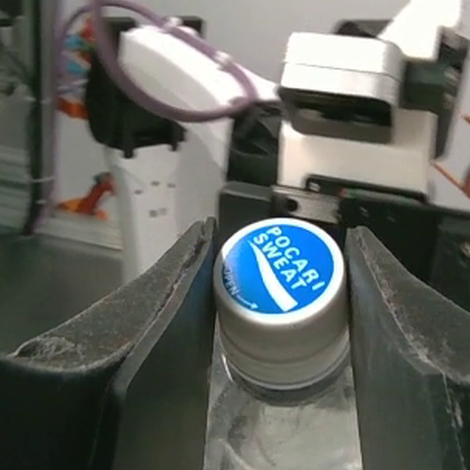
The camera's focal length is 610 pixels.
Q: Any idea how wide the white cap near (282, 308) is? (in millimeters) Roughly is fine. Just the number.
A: 26
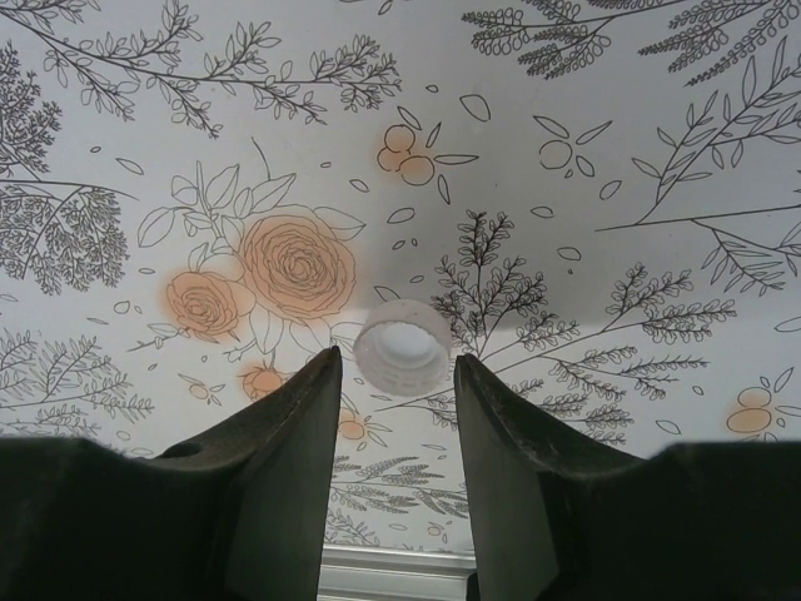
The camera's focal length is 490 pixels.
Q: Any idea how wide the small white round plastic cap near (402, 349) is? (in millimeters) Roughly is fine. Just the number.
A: 29
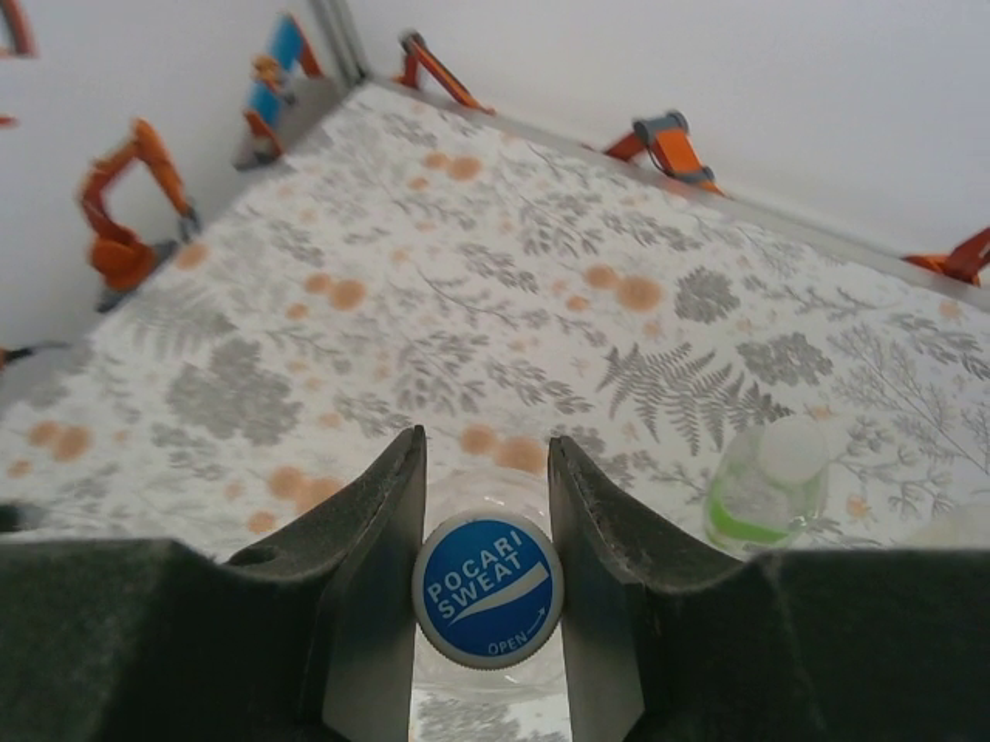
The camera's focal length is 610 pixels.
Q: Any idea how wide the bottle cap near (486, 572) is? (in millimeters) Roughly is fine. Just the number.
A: 27
